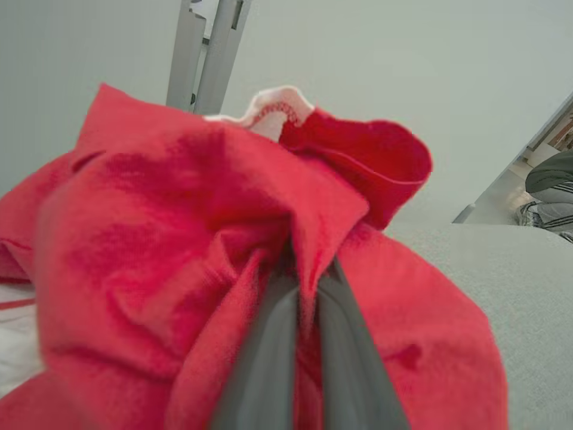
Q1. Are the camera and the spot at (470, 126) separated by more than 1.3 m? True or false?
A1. False.

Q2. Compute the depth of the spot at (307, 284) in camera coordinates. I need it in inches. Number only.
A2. 3.2

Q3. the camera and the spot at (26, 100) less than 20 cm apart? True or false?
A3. False.

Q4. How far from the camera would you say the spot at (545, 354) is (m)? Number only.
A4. 0.267

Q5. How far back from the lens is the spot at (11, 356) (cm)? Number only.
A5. 12.0

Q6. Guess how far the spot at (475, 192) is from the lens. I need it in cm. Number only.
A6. 93.5

